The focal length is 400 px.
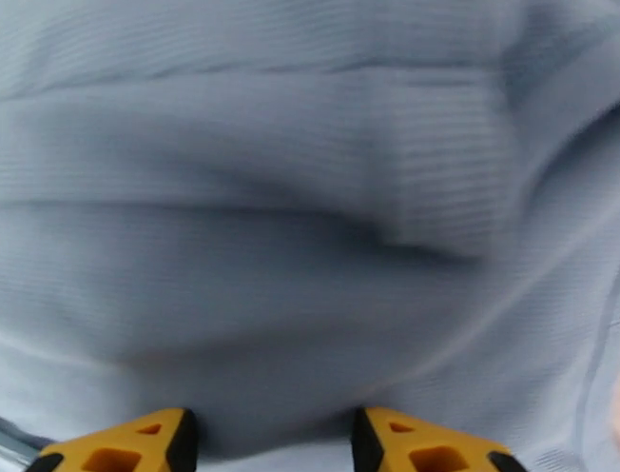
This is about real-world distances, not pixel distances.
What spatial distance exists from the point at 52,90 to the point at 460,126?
0.086m

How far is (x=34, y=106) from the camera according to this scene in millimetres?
68

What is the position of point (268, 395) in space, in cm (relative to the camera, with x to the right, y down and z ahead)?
(-0.9, 3.7, 8.9)

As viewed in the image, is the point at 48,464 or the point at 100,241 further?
the point at 100,241

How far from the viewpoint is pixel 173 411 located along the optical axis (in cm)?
8.3

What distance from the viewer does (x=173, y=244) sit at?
0.258 feet

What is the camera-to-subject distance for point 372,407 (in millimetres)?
90

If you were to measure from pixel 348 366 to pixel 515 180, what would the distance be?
0.185 feet

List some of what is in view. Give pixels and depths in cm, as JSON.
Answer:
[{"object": "blue fabric", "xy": [285, 174], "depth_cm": 7.6}]

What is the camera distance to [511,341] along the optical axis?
3.66 inches

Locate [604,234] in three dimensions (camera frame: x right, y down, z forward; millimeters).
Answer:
(82, 0, 87)

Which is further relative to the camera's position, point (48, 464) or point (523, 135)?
point (523, 135)

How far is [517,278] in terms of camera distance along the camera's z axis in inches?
3.43

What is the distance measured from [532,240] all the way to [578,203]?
1.8cm

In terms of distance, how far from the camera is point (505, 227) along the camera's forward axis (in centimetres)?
8.2

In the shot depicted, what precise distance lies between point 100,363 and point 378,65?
93 millimetres

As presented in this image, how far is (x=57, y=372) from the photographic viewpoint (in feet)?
0.280

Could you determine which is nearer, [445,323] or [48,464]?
[48,464]
